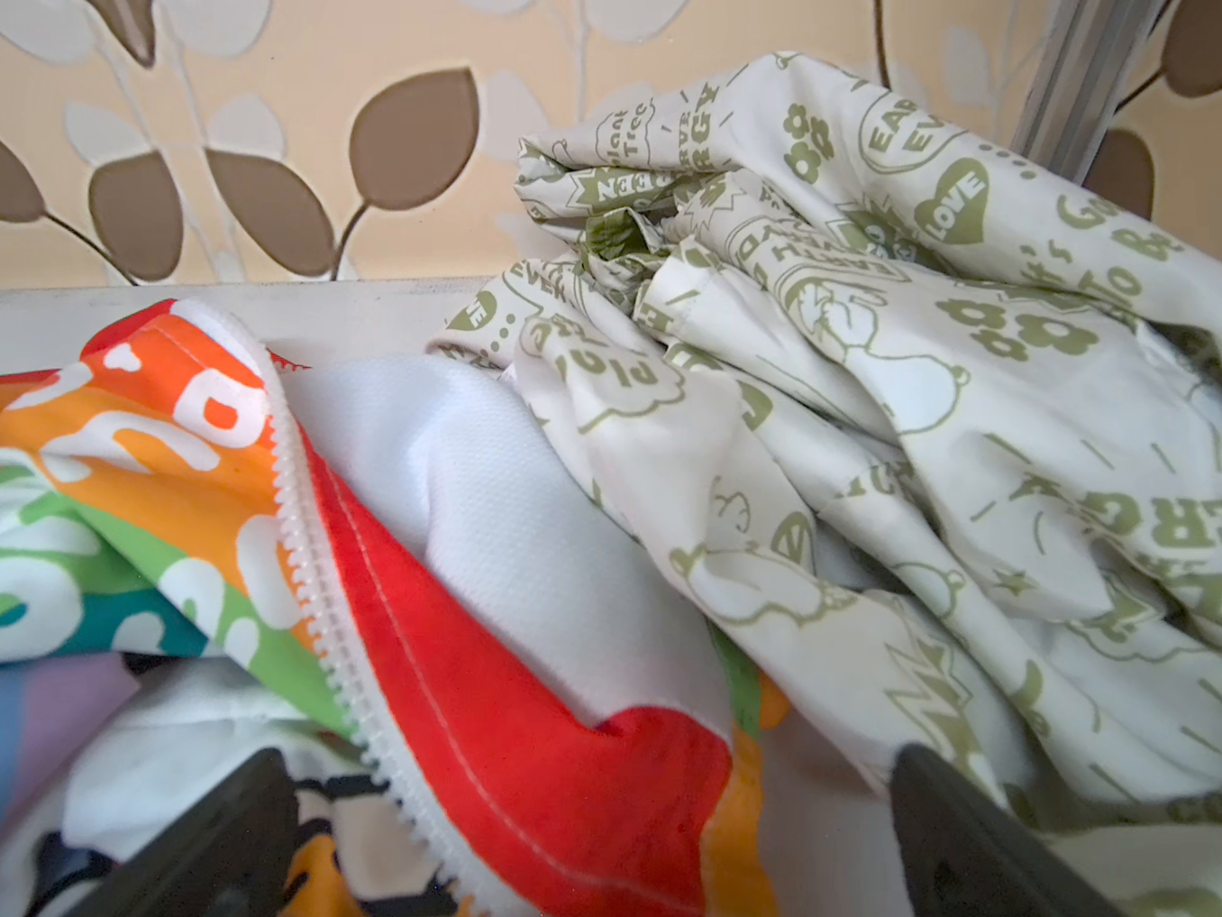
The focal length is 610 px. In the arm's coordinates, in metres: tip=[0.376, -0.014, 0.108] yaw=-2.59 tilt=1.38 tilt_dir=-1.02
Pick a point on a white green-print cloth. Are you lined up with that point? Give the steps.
White green-print cloth: at (972, 398)
Where the gripper would land if it went straight down: (584, 830)
Gap right in the picture ≈ 0.090 m
Gap up in the picture ≈ 0.070 m
Picture right, in the arm's axes = (cos(yaw), sin(yaw)) = (cos(-2.59), sin(-2.59)) = (-0.852, -0.524)
Picture up, in the arm's axes = (-sin(yaw), cos(yaw)) = (0.524, -0.852)
Move = gap right × picture right + gap up × picture up = 0.090 × (-0.852, -0.524) + 0.070 × (0.524, -0.852) = (-0.040, -0.107) m
Goal = tip + move = (0.376, -0.014) + (-0.040, -0.107) = (0.336, -0.121) m
Length of the move = √((-0.040)² + (-0.107)²) = 0.114 m
Lined up (within 0.02 m)? 0.114 ≥ 0.02, so no
